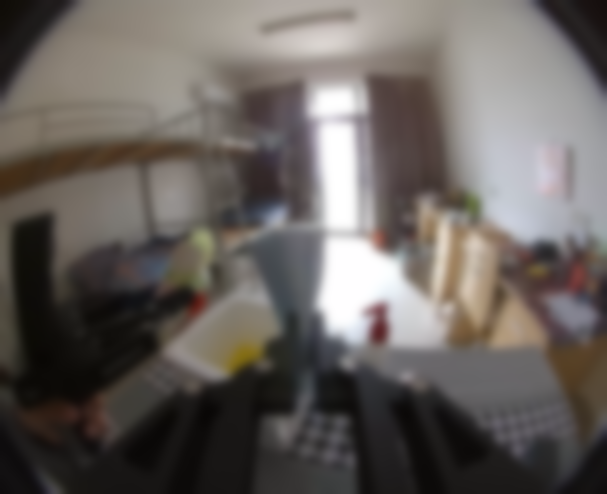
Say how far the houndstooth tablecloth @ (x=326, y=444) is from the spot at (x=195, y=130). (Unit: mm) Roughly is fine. 3493 millimeters
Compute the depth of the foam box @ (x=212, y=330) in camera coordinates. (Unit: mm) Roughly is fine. 333 millimeters
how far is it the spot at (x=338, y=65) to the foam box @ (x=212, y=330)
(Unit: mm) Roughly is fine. 4156 millimeters
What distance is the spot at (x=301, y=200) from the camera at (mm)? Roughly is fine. 3767 millimeters
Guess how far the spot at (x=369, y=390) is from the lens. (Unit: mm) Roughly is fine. 65 millimeters
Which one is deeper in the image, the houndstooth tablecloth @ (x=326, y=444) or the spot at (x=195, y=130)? the spot at (x=195, y=130)
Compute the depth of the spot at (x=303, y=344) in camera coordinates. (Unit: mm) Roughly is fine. 103 millimeters
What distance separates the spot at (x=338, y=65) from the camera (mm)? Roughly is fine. 2795 millimeters
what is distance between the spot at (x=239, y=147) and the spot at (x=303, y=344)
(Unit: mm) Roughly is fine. 2618 millimeters
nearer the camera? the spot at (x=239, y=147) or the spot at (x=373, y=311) the spot at (x=373, y=311)
